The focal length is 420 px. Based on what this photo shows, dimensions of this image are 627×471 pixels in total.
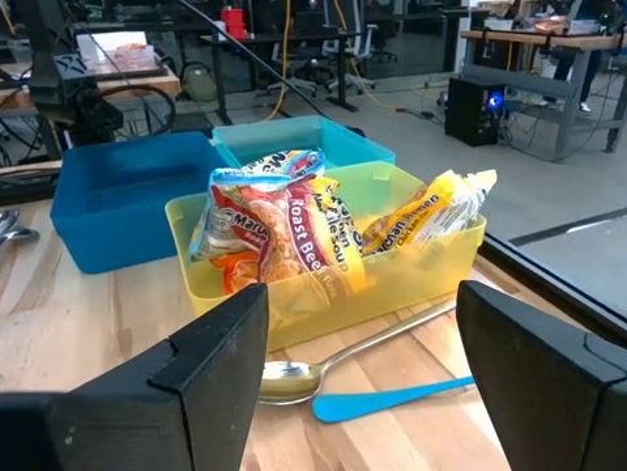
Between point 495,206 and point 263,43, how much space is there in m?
2.407

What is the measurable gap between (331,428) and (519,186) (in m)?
2.676

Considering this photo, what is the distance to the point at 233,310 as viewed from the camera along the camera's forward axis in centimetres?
8.8

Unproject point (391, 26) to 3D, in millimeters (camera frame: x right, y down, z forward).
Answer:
(928, -2477, 4986)

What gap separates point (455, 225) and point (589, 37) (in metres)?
3.129

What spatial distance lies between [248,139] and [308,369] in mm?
477

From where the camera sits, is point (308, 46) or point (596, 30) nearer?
point (596, 30)

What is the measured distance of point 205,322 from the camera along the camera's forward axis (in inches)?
3.27

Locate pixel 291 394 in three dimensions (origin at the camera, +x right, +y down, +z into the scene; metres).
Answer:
(-0.014, 0.103, 0.277)

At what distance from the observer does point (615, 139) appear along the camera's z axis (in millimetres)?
3046

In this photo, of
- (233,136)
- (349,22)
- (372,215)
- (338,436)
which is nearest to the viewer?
(338,436)

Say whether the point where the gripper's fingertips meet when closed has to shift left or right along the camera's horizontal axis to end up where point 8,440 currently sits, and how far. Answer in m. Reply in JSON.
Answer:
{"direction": "left", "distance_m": 0.040}

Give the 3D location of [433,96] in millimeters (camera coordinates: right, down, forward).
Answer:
(1310, -1521, 4581)

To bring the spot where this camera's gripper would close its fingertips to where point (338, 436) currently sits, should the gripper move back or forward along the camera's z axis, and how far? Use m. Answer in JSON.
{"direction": "forward", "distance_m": 0.154}

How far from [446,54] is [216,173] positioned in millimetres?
5625

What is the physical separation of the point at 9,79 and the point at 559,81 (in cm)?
304.3

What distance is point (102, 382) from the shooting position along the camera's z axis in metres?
0.062

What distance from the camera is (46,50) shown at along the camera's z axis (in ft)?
1.796

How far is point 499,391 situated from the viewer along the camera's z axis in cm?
8.5

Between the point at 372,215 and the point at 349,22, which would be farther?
the point at 349,22

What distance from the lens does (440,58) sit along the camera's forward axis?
527.8 cm

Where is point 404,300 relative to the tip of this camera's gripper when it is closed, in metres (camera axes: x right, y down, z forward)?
(0.061, 0.036, 0.247)

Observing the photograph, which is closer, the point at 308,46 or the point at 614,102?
the point at 614,102

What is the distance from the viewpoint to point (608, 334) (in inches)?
12.88

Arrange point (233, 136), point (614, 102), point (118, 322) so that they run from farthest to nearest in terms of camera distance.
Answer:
1. point (614, 102)
2. point (233, 136)
3. point (118, 322)

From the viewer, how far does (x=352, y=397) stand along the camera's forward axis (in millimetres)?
285

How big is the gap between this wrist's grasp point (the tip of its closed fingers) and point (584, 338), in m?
0.049
